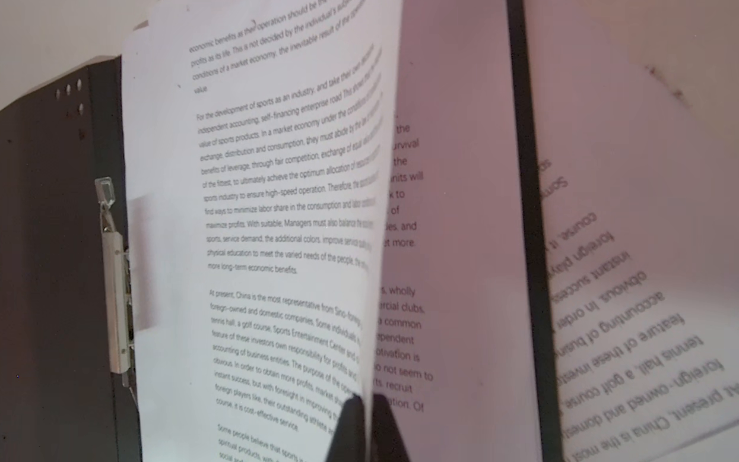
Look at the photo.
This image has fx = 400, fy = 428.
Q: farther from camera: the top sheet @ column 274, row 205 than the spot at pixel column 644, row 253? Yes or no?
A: yes
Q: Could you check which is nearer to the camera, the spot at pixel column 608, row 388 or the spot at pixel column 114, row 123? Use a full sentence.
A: Of the spot at pixel column 608, row 388 and the spot at pixel column 114, row 123, the lower depth value goes to the spot at pixel column 608, row 388.
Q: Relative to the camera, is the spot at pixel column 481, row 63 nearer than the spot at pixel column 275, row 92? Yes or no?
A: yes
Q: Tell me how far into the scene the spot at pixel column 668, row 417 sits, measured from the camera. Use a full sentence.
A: The depth at the spot at pixel column 668, row 417 is 116 mm.
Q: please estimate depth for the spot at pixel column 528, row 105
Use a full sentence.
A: The depth of the spot at pixel column 528, row 105 is 124 mm.
